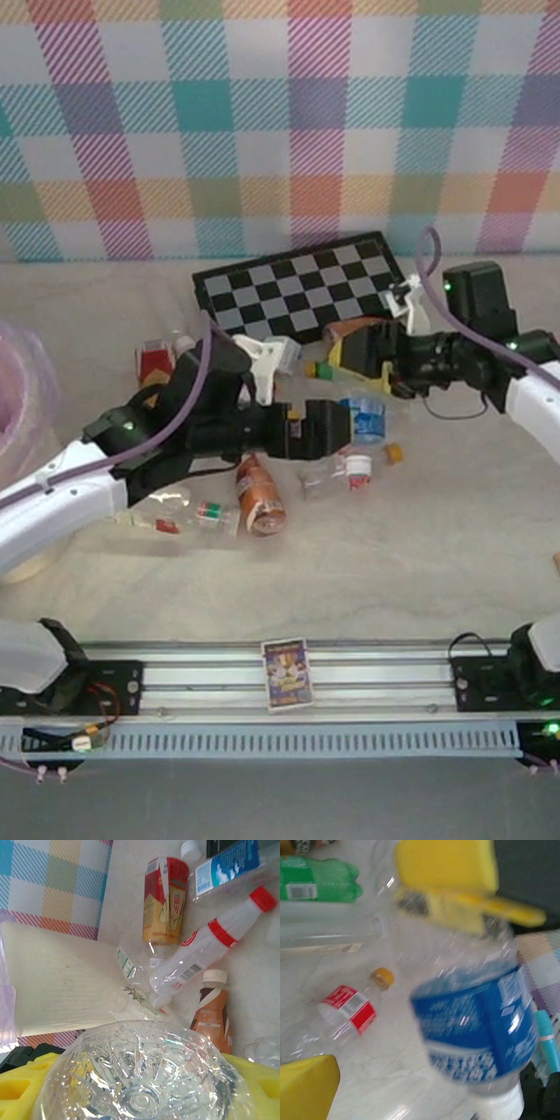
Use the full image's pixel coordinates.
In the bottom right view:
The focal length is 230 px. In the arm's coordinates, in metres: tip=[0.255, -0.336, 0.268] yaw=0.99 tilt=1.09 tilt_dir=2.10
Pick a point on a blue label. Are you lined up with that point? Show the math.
Blue label: pixel (472, 1026)
Spot straight below the gripper: (315, 1085)
Error right in the image ≈ 0.006 m
Error up in the image ≈ 0.016 m
Image right, in the arm's axes = (cos(yaw), sin(yaw)) = (cos(0.99), sin(0.99)) = (0.549, 0.836)
Image up, in the arm's axes = (-sin(yaw), cos(yaw)) = (-0.836, 0.549)
Move = error right × image right + error up × image up = 0.006 × (0.549, 0.836) + 0.016 × (-0.836, 0.549) = (-0.010, 0.014) m
Goal = tip + move = (0.255, -0.336) + (-0.010, 0.014) = (0.245, -0.322) m
Length of the move = √((-0.010)² + 0.014²) = 0.017 m
Lined up (within 0.02 m)? 0.017 < 0.02, so yes
